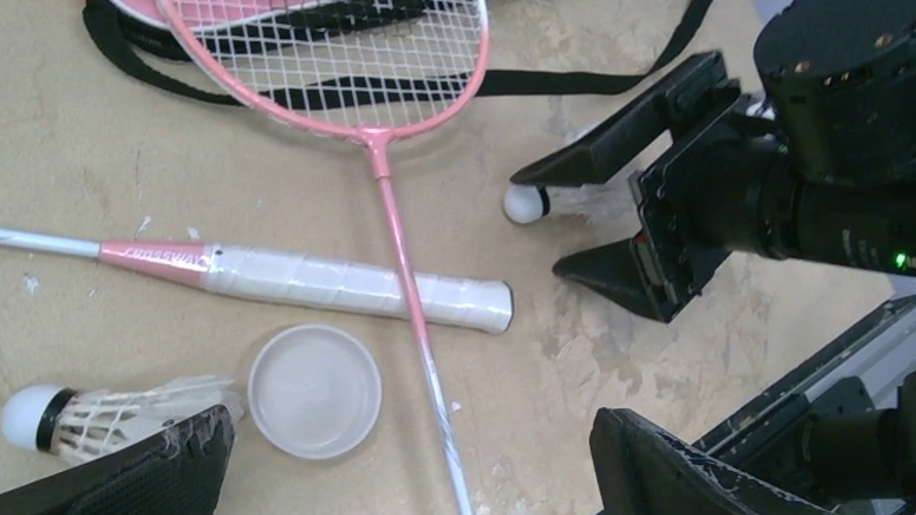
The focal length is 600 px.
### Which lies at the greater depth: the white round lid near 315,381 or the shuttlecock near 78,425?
The white round lid

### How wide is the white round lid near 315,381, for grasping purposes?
About 6.4 cm

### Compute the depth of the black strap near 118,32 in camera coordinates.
About 28.1 cm

